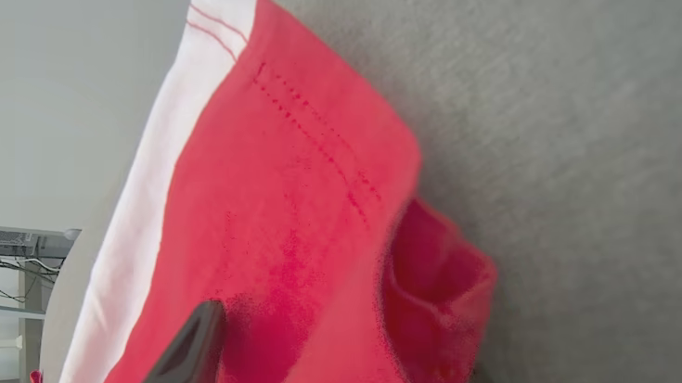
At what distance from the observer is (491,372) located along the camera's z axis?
0.08m

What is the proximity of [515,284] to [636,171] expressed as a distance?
0.03m

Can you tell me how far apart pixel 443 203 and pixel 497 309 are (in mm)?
25

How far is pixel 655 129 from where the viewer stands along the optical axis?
0.245ft

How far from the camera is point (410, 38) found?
12.3 centimetres

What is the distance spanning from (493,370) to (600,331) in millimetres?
20

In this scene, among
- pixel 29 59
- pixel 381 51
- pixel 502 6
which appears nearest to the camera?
pixel 502 6

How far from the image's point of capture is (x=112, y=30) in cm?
49.9

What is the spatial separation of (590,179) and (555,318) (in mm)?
24

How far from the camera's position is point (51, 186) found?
0.77 m

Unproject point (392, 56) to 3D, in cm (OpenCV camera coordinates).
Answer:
(1.3, -3.6, 12.6)

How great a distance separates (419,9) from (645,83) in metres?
0.06

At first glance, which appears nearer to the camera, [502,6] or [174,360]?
[174,360]

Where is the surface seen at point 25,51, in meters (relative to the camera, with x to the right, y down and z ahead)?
(-0.355, -0.159, 0.501)

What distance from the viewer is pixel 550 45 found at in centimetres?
9.2

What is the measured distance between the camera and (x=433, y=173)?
0.343 ft

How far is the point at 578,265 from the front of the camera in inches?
3.04

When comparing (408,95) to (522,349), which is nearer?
(522,349)

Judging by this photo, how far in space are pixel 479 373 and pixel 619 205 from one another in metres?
0.04

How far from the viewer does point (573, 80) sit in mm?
87

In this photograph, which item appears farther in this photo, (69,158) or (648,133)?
(69,158)

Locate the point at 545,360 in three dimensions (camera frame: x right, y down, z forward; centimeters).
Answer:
(3.4, 2.8, 7.7)

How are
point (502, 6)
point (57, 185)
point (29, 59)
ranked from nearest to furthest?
point (502, 6) → point (29, 59) → point (57, 185)
